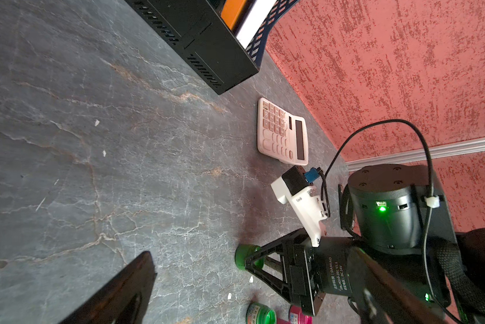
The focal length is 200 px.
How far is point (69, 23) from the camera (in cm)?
19.1
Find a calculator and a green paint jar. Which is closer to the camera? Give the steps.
Calculator: at (282, 143), depth ≈ 42.9 cm
Green paint jar: at (257, 308), depth ≈ 28.4 cm
Compare the depths: 28.4 < 42.9
Closer: green paint jar
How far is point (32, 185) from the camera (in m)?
0.152
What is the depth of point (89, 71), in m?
0.197
